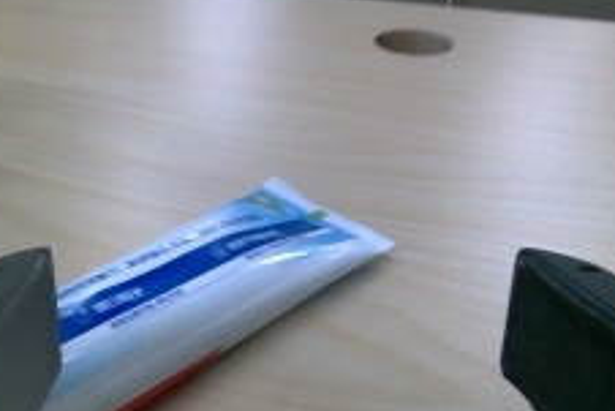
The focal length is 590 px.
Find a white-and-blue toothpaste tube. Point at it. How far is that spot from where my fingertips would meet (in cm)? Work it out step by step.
Where the fingertips would meet: pixel (277, 276), depth ≈ 11.2 cm
White-and-blue toothpaste tube: pixel (170, 303), depth ≈ 15.8 cm
Forward = object depth − fingertip depth = 15.8 − 11.2 = 4.6 cm
Right of the fingertips ≈ -2.5 cm
Down from the fingertips ≈ 1.0 cm
Straight-line distance = √(forward² + right² + down²) = √(4.6² + (-2.5)² + 1.0²) = 5.3 cm
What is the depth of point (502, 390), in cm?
16.3
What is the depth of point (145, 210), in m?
0.236
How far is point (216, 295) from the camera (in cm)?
16.6
